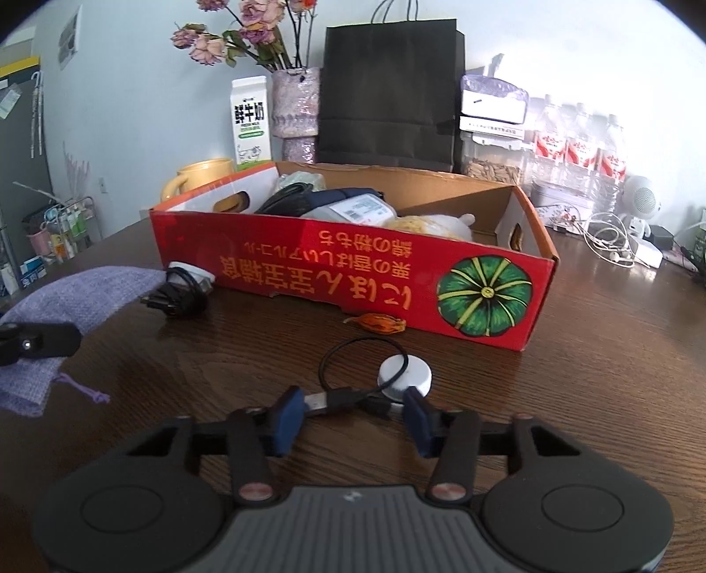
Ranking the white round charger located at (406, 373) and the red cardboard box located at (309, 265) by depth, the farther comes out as the red cardboard box.
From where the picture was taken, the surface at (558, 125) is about 424 mm away.
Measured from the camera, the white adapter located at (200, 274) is 231 mm away.
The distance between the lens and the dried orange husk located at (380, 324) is 215 mm.
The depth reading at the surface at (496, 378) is 186 mm.
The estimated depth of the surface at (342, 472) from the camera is 139 mm.
